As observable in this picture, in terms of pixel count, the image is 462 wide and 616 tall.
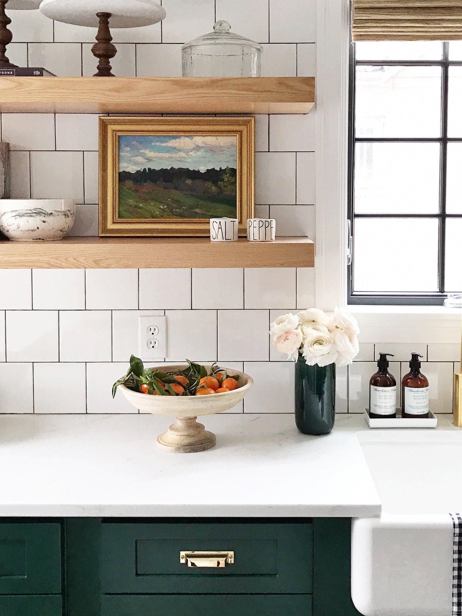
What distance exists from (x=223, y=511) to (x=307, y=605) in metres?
0.28

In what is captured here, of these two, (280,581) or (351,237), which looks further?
(351,237)

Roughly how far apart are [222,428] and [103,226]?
2.16ft

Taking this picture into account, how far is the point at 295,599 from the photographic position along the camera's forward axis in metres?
1.52

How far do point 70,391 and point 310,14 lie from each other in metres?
1.30

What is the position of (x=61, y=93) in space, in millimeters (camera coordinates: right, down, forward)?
(-412, -522, 1630)

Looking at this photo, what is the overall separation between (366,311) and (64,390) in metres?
0.92

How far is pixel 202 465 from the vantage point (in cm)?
167

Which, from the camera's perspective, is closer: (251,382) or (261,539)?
(261,539)

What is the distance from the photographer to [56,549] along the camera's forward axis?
1516mm

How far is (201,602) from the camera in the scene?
59.7 inches

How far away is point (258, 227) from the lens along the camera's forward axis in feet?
5.78

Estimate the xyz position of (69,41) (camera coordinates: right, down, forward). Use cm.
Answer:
(-46, -76, 189)

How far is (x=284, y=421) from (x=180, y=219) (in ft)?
2.14

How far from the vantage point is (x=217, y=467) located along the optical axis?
166cm

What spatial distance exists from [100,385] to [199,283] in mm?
421

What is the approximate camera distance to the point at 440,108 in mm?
1986

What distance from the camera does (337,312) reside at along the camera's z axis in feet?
5.91

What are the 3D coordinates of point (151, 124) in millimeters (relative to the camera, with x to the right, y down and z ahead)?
(-225, -520, 1897)

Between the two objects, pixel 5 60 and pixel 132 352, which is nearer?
pixel 5 60

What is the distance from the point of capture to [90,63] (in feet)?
6.21
